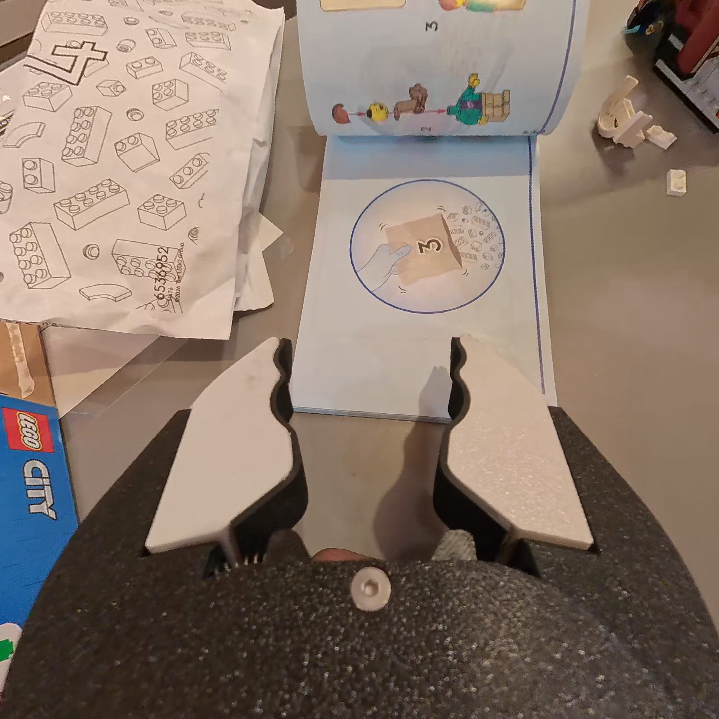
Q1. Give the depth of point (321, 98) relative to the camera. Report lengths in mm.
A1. 176

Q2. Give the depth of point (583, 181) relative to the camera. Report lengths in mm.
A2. 193

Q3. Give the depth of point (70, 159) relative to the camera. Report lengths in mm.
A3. 161

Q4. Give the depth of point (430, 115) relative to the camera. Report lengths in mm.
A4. 177

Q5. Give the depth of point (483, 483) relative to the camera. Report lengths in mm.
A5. 68

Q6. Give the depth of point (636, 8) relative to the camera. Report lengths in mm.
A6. 221

